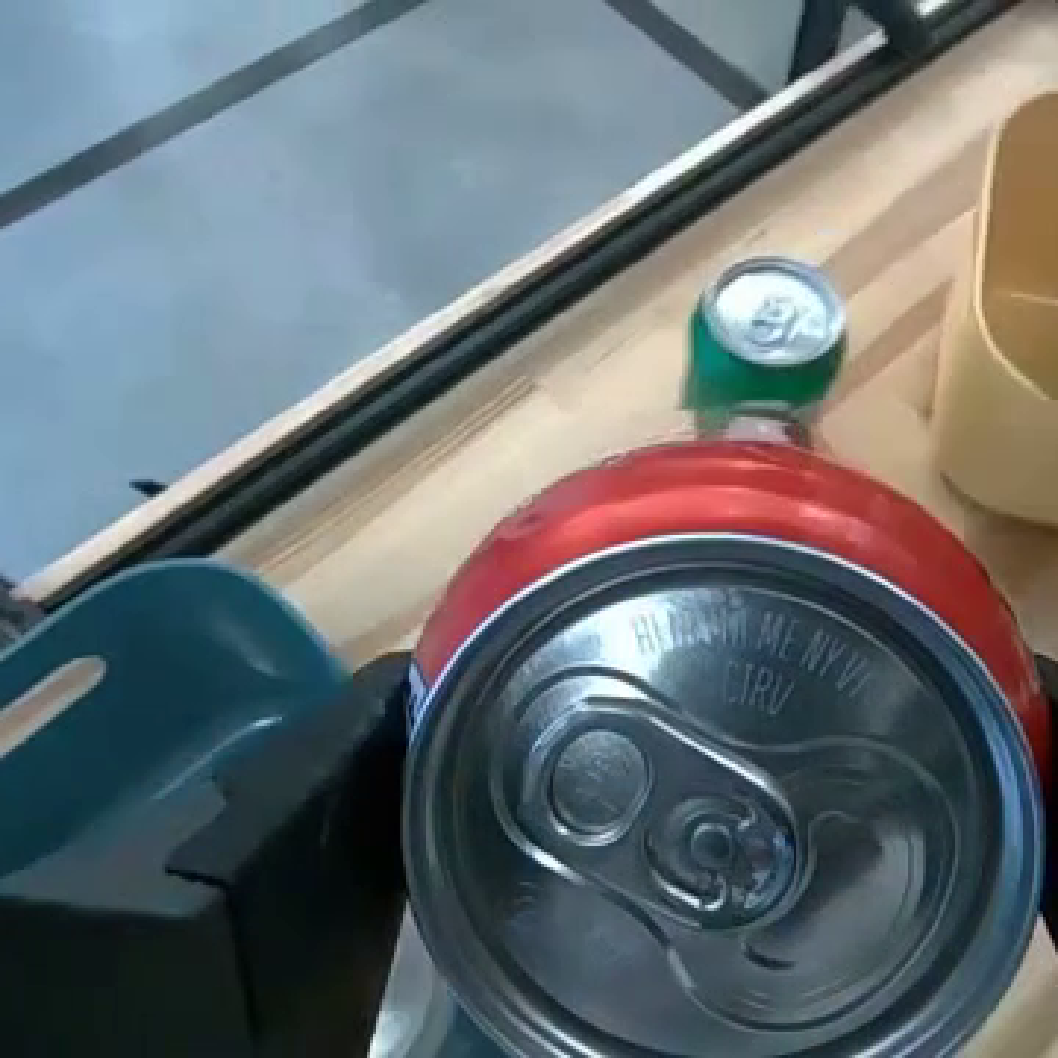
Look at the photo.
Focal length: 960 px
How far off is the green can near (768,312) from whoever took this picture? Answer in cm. 38.3 centimeters
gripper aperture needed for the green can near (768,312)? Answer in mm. 61 millimeters
